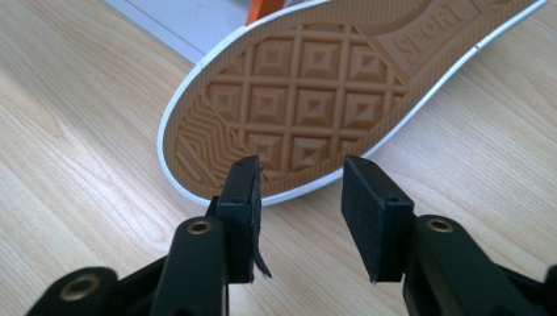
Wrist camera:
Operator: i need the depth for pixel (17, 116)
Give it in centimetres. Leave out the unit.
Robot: 20.6
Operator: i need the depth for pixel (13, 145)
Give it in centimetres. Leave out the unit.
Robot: 20.0
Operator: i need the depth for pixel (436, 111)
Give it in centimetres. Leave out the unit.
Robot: 19.4
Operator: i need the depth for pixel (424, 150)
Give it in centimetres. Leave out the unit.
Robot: 18.7
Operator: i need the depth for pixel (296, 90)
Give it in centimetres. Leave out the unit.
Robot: 14.4
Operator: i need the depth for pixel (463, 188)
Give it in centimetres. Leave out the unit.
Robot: 18.0
